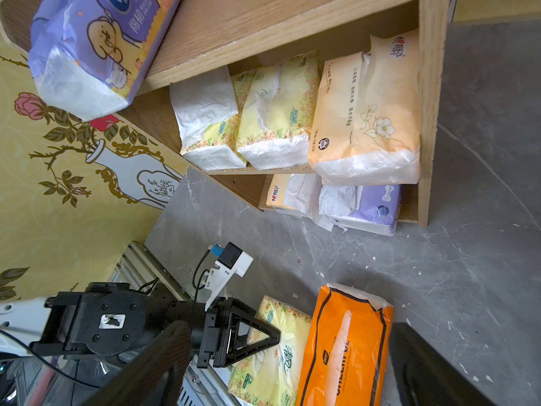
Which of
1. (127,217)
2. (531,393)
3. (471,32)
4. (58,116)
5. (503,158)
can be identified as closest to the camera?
(531,393)

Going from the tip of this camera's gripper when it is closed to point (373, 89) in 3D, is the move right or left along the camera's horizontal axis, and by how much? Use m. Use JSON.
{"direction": "right", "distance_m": 0.084}

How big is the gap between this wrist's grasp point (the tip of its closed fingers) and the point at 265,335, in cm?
27.6

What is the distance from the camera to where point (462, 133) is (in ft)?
1.166

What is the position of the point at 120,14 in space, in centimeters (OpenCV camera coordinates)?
(-11.2, -13.3, 18.1)

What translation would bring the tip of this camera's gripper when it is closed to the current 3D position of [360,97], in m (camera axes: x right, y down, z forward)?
(0.074, -0.139, 0.105)

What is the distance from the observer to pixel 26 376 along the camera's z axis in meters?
0.704

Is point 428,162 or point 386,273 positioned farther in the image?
point 386,273

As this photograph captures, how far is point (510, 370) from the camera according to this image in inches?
9.35

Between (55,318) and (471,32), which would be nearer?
(55,318)

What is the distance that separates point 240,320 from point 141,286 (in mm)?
396

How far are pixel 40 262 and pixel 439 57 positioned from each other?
81.4 cm

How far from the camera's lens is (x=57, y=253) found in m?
0.599

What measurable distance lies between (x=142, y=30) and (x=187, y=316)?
0.973 ft

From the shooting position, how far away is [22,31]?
0.701 ft

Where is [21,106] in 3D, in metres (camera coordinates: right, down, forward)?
(-0.496, -0.180, 0.492)

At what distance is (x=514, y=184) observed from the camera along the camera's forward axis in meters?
0.296

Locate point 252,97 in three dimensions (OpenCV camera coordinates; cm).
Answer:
(-2.1, -12.3, 28.7)

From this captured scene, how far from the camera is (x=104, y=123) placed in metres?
0.595

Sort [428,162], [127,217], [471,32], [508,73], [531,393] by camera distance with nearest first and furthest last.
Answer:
1. [428,162]
2. [531,393]
3. [508,73]
4. [471,32]
5. [127,217]

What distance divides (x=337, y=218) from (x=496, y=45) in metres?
0.419

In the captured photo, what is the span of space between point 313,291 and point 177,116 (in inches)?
12.65

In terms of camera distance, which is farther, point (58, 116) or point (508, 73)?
point (58, 116)

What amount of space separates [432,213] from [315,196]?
0.179 meters

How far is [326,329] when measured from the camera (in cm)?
28.5

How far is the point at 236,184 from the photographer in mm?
439

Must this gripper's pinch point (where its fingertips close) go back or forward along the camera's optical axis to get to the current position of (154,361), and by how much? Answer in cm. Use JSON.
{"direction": "back", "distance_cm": 2.6}
